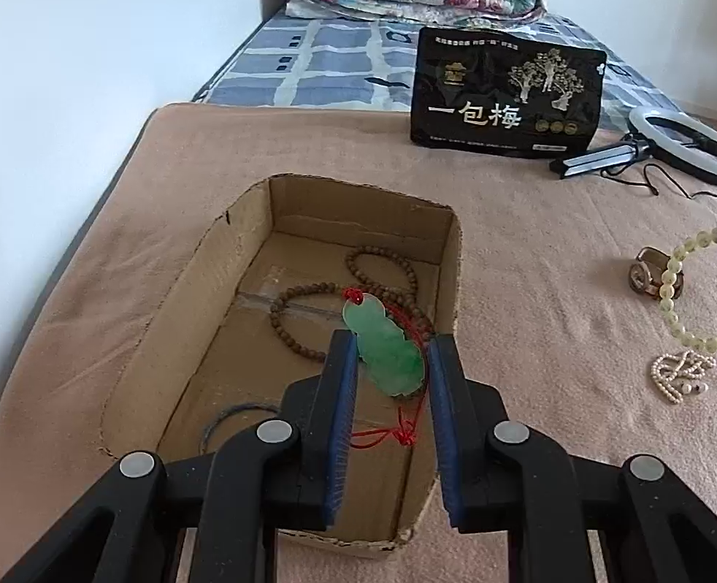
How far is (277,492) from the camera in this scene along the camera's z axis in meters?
0.07

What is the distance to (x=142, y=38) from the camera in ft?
1.52

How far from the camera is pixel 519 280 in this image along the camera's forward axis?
0.38m

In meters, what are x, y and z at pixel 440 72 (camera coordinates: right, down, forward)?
(0.093, -0.249, 0.465)

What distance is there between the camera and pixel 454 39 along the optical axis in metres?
0.44

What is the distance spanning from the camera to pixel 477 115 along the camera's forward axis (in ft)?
1.59

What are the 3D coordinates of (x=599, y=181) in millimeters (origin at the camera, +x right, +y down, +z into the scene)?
(306, -133, 501)

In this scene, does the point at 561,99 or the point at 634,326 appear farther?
the point at 561,99

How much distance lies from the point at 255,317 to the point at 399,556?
19.9 centimetres

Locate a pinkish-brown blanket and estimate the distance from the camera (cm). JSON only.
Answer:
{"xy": [613, 422], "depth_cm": 28.0}

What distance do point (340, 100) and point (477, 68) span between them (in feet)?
0.80

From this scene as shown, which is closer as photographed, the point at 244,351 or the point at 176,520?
the point at 176,520

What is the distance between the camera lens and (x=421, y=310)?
0.33 metres

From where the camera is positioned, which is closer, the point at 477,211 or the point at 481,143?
the point at 477,211

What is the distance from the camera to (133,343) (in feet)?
1.03

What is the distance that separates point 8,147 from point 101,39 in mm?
183

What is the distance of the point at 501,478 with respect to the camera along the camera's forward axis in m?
0.07

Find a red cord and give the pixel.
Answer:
(405,435)

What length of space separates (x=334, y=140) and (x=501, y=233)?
236 millimetres

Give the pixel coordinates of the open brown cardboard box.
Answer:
(447, 238)
